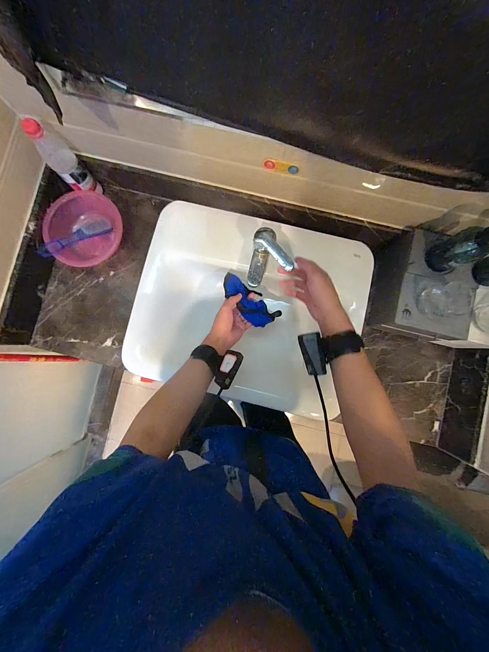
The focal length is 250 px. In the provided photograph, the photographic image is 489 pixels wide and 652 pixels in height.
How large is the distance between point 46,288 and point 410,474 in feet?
2.959

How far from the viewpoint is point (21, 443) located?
973 mm

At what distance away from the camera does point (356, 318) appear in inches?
24.33

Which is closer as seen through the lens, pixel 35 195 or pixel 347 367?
pixel 347 367

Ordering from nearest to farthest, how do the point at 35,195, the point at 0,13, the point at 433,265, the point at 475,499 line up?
the point at 0,13 < the point at 433,265 < the point at 35,195 < the point at 475,499

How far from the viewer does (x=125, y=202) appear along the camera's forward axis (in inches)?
29.41

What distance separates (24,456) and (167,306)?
926 mm

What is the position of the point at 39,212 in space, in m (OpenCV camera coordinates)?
(-0.512, -0.283, 0.635)

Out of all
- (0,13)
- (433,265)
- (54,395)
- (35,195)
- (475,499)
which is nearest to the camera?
(0,13)

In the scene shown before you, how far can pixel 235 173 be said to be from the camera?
62.3cm

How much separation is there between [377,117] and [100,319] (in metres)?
0.746

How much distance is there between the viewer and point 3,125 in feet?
1.753

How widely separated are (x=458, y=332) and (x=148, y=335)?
0.726 m

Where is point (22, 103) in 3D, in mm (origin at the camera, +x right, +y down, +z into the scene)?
(-464, -465, 532)

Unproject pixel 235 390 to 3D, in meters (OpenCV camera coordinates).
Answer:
(-0.023, 0.171, 0.677)

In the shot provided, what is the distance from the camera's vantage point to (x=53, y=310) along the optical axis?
70.9cm

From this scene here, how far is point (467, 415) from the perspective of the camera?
0.626 metres

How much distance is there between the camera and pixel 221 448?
567mm

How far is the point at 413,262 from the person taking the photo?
0.586 meters

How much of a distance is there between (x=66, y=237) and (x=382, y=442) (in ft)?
2.708

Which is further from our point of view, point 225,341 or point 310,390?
point 310,390

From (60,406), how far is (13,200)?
2.854ft

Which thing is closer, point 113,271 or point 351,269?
point 351,269
